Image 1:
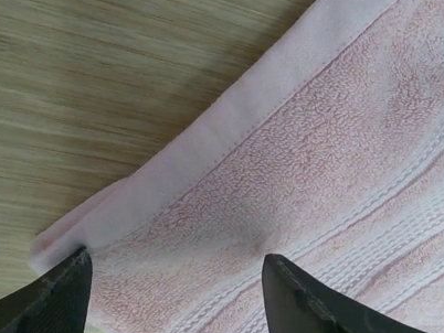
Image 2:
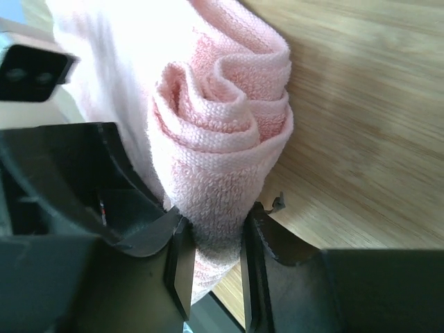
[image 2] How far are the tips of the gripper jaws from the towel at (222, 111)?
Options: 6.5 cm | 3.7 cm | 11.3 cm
6.5 cm
